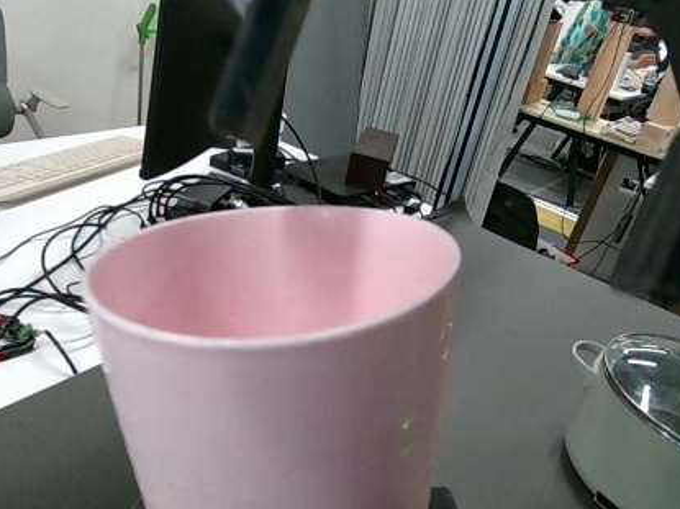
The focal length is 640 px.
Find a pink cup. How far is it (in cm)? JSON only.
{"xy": [274, 341], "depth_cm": 8.4}
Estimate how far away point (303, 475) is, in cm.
9.7
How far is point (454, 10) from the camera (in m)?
2.317
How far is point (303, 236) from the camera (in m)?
0.147
